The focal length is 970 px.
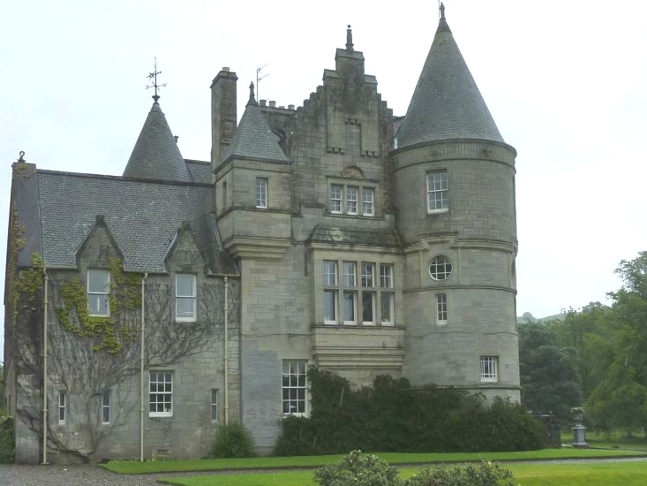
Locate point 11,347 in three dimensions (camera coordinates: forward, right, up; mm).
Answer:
(35391, -11378, -3809)

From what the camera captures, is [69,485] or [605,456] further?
[605,456]

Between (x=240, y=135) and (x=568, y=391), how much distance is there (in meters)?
41.0

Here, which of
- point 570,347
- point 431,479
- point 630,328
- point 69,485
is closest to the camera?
point 431,479

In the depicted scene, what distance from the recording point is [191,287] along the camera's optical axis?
113ft

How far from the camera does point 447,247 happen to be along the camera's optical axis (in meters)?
36.8

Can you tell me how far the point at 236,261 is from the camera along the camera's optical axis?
117ft

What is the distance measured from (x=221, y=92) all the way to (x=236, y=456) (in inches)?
567

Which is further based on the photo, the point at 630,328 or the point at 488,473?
the point at 630,328

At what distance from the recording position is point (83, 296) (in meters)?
32.6

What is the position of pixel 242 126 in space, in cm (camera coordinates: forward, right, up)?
(3646, -304, 435)

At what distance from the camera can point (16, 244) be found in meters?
32.6

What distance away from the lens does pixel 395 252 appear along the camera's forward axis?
37731 mm

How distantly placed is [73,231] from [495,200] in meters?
15.8

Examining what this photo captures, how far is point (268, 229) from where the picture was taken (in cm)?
3543

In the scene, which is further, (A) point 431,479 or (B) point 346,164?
(B) point 346,164

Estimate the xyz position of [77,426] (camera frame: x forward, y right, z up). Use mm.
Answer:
(31733, -8038, -5978)

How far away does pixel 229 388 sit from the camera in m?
34.4

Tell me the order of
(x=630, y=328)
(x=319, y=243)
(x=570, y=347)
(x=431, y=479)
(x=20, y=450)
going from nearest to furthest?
(x=431, y=479) < (x=20, y=450) < (x=319, y=243) < (x=630, y=328) < (x=570, y=347)

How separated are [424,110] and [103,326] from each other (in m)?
15.2

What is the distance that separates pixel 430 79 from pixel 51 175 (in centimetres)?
1539

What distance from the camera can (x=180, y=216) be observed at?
3626 cm

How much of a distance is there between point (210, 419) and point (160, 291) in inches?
189
